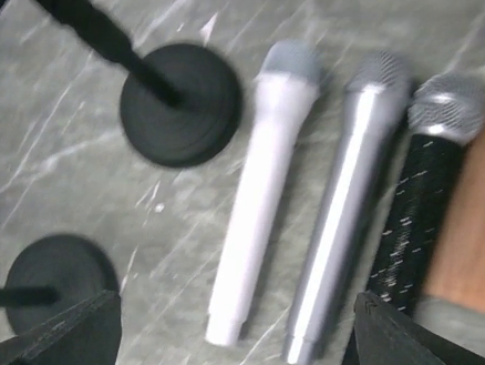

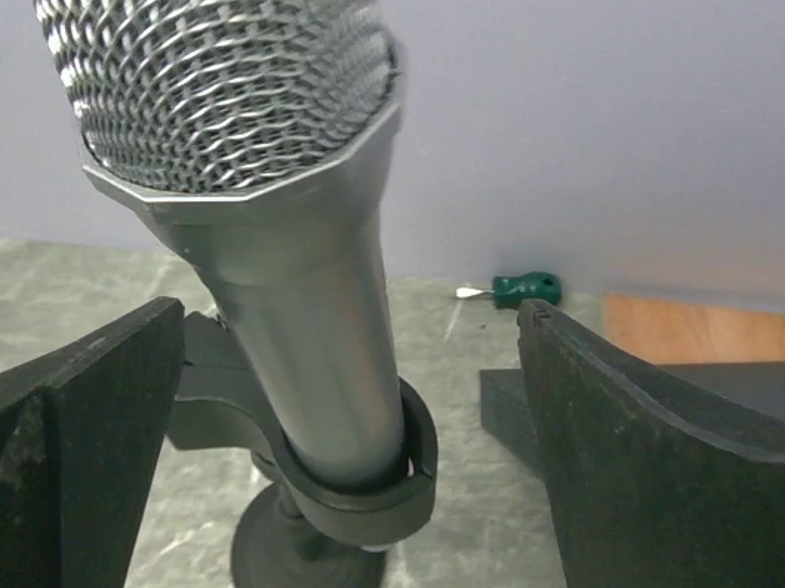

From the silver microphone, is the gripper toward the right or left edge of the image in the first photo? left
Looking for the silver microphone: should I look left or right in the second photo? left
